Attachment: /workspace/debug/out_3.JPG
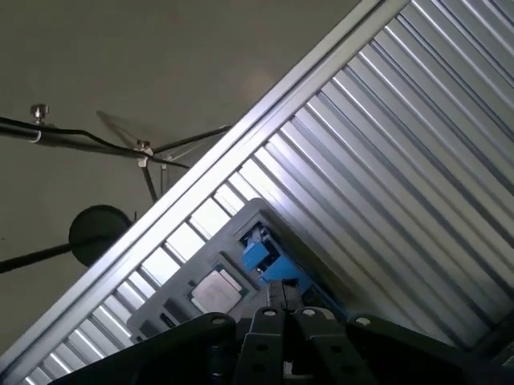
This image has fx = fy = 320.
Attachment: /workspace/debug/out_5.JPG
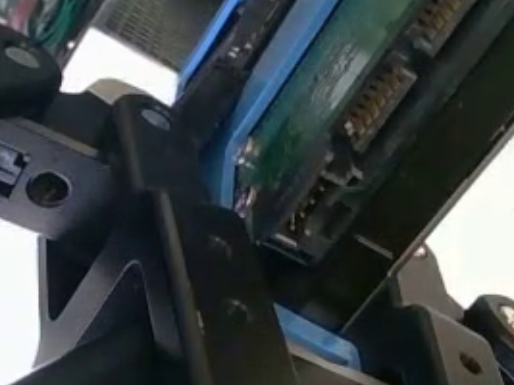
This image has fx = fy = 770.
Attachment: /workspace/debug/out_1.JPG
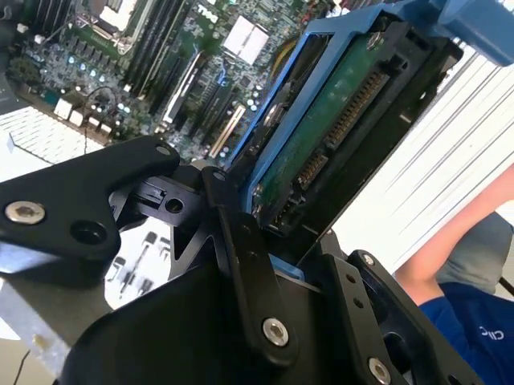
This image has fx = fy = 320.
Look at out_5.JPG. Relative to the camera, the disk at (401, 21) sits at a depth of 10.9 cm.
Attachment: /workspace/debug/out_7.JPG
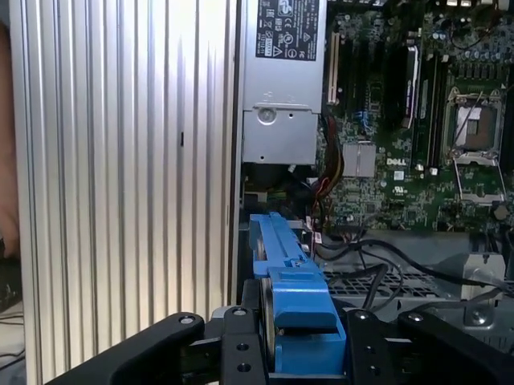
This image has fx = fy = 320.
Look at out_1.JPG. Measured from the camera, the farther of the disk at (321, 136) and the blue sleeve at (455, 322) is the blue sleeve.
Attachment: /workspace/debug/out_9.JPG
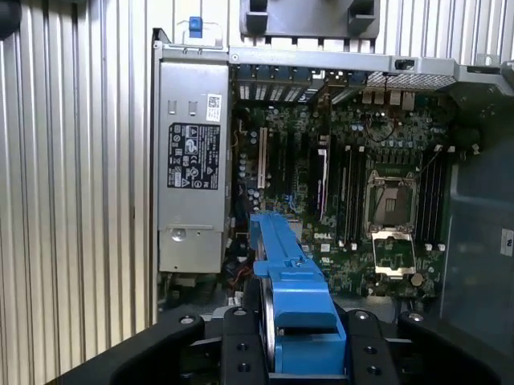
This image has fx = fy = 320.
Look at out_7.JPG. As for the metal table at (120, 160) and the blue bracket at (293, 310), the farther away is the metal table.
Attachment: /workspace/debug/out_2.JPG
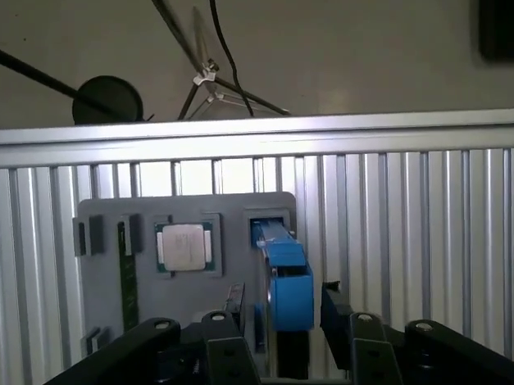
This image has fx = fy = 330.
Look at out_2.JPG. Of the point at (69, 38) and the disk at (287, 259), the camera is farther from the point at (69, 38).
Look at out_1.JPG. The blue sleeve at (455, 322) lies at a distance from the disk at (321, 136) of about 79.7 cm.
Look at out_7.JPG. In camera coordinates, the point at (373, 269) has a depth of 42.2 cm.
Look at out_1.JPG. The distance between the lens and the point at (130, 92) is 42.2 cm.
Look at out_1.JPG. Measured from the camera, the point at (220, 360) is 6.6 cm away.
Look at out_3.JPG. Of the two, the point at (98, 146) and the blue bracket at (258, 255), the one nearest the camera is the blue bracket at (258, 255).
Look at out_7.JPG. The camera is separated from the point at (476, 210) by 43.5 cm.
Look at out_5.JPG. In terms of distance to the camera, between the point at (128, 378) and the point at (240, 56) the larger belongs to the point at (240, 56).
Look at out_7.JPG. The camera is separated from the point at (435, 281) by 39.4 cm.
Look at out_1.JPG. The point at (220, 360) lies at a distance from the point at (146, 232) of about 52.6 cm.
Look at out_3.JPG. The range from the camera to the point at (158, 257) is 35.5 cm.
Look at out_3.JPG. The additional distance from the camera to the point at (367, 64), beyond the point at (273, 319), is 23.2 cm.
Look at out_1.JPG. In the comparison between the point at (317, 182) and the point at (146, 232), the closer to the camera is the point at (317, 182).
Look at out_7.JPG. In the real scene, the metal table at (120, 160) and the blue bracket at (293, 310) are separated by 40.5 cm, point to point.
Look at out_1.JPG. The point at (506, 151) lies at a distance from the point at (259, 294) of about 60.0 cm.
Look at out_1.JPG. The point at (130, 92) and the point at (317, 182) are 38.5 cm apart.
